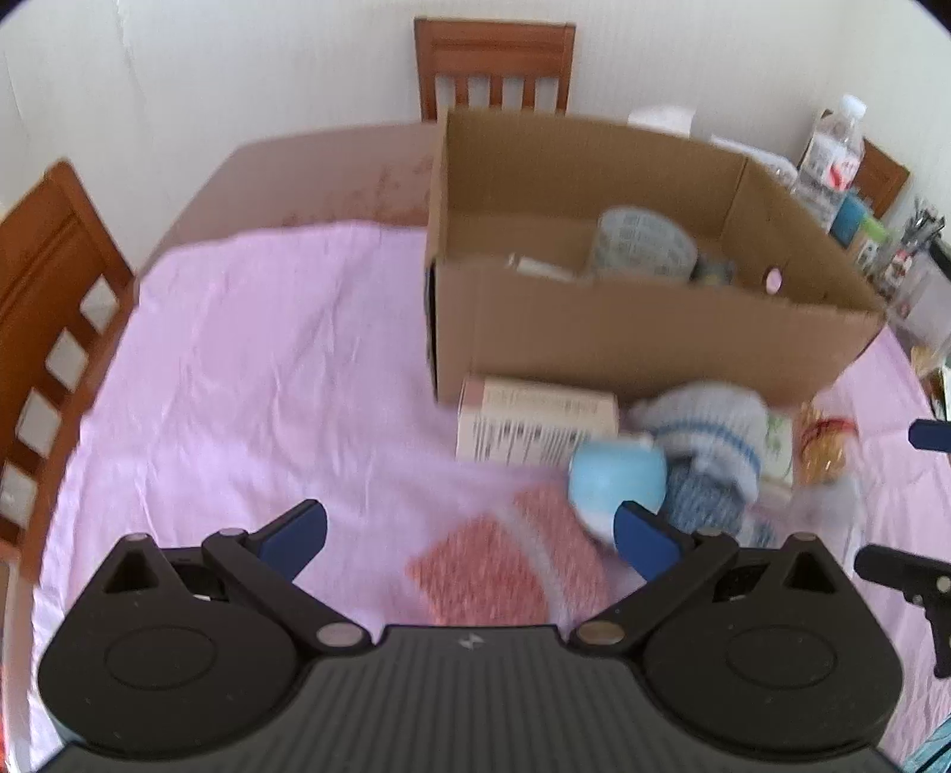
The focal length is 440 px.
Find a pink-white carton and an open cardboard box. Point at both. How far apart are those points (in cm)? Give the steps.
Pink-white carton: at (535, 425), depth ~ 21.3 cm
Open cardboard box: at (623, 334), depth ~ 20.1 cm
Gap in the image plane ~ 6.0 cm
Depth gap = 21.3 - 20.1 = 1.2 cm
Straight-line distance = sqrt(gap in the image plane**2 + depth gap**2) = sqrt(6.0**2 + 1.2**2) = 6.1 cm
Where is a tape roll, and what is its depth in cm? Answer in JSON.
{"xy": [644, 240], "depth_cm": 34.0}
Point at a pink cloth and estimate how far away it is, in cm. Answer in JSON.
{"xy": [249, 367], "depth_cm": 26.7}
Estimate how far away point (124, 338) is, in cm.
28.3
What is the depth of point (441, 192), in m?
0.206
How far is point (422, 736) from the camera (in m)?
0.038
